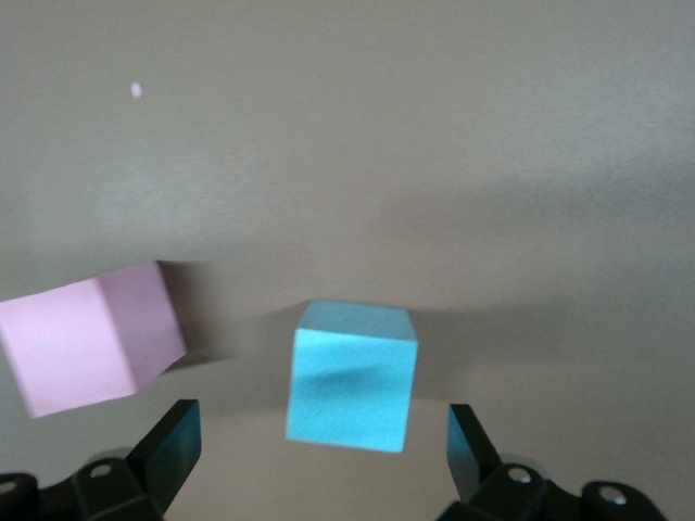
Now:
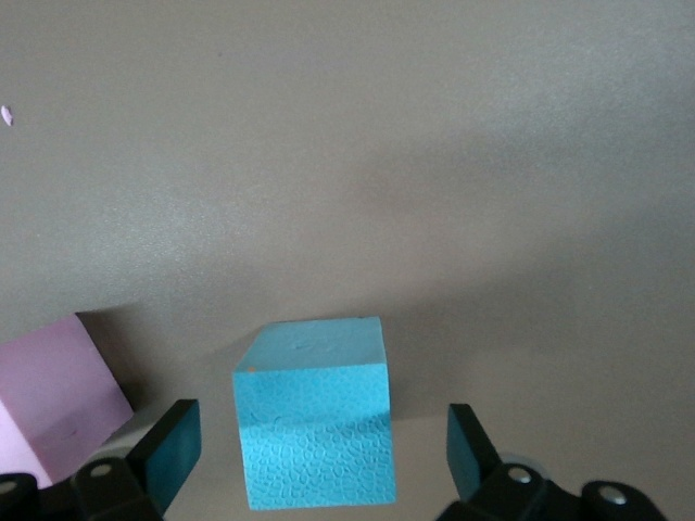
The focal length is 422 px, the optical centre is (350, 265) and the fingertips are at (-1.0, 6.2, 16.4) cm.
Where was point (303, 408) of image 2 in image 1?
[347, 365]
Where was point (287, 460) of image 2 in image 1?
[325, 403]
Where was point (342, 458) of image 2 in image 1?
[368, 409]
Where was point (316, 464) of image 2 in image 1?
[347, 410]
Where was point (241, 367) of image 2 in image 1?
[304, 325]
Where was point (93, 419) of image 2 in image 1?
[163, 348]
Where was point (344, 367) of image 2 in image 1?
[384, 339]
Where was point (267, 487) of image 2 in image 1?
[304, 422]
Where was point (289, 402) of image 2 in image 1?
[337, 358]
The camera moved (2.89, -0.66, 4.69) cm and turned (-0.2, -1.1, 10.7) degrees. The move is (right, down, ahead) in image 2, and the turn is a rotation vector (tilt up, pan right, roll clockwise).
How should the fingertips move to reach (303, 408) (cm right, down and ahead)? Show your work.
Match in image 1: (347, 365)
Lens distortion: small
Corrected for the turn = (347, 365) rotated by (0.2, 1.1, -10.7) degrees = (374, 362)
Parallax in x = 374 − 303 = 71 px
Pixels from centre = 374 − 350 = 24 px
Depth = (focal length × move right − pixels from centre × move ahead) / parallax = (422 × 2.89 − 24 × 4.69) / 71 = (1219.58 − 112.56) / 71 = 1107.02 / 71 = 15.6 cm
Right of the camera = (x − centre x) × depth / focal length = (303 − 350) × 15.6 / 422 = -1.7 cm
Down from the camera = (y − centre y) × depth / focal length = (408 − 265) × 15.6 / 422 = 5.3 cm
Offset = (right, down, depth) − fingertips = (-1.7, 5.3, 15.6) − (-1.0, 6.2, 16.4) = (-0.7, -0.9, -0.8) cm
Would closing now pinch that exact spot? yes
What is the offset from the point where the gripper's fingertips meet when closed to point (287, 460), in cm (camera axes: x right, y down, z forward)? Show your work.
Match in image 1: (325, 403)
Lens distortion: small
Corrected for the turn = (325, 403) rotated by (0.2, 1.1, -10.7) degrees = (359, 403)
Parallax in x = 359 − 287 = 72 px
Pixels from centre = 359 − 350 = 9 px
Depth = (focal length × move right − pixels from centre × move ahead) / parallax = (422 × 2.89 − 9 × 4.69) / 72 = (1219.58 − 42.21) / 72 = 1177.37 / 72 = 16.4 cm
Right of the camera = (x − centre x) × depth / focal length = (287 − 350) × 16.4 / 422 = -2.4 cm
Down from the camera = (y − centre y) × depth / focal length = (460 − 265) × 16.4 / 422 = 7.6 cm
Offset = (right, down, depth) − fingertips = (-2.4, 7.6, 16.4) − (-1.0, 6.2, 16.4) = (-1.4, 1.4, 0.0) cm
Would closing now pinch that exact spot? maybe
